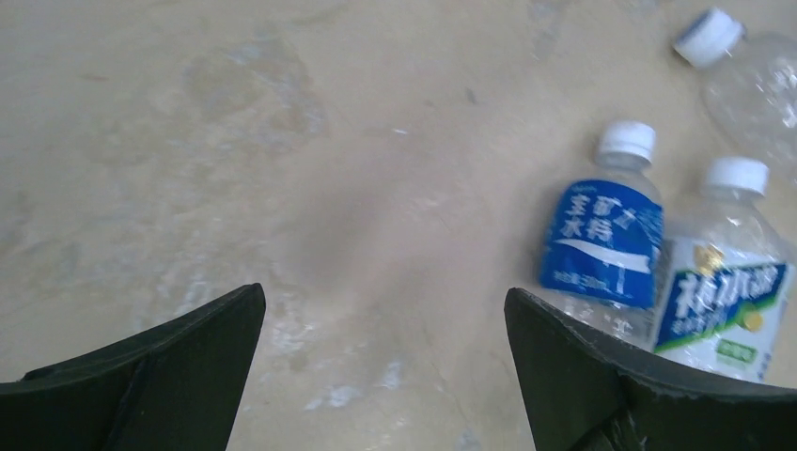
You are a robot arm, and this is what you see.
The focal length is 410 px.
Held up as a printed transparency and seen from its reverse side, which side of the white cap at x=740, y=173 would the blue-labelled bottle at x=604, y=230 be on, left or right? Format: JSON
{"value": "right"}
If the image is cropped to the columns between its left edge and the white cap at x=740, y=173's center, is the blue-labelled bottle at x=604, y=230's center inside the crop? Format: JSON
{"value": "yes"}
